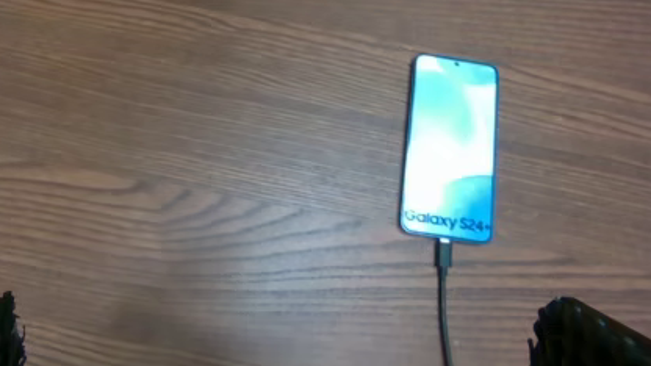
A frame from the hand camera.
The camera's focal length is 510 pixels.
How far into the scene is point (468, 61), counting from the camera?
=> 460 mm
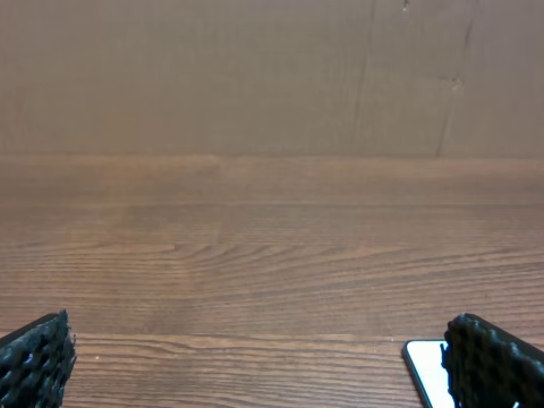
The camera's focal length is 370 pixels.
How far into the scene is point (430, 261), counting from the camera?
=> 393 mm
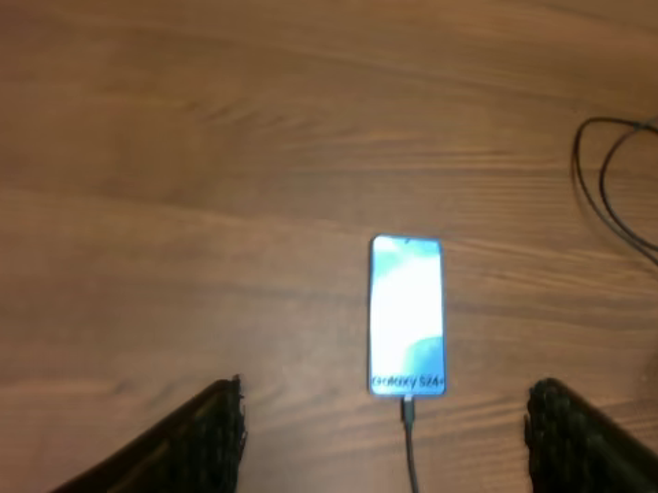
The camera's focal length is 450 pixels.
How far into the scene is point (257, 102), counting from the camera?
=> 496 mm
